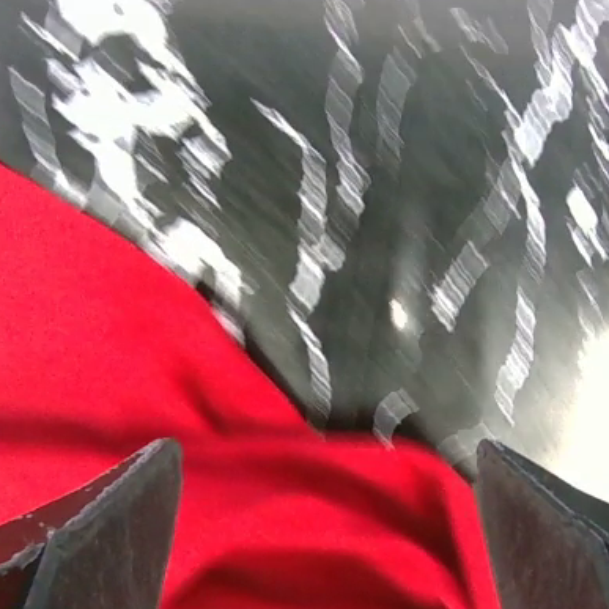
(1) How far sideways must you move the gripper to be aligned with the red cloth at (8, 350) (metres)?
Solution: 0.114 m left
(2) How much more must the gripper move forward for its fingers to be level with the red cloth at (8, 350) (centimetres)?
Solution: 6.7 cm
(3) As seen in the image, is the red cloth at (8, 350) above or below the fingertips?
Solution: above
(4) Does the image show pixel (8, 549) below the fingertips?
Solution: yes
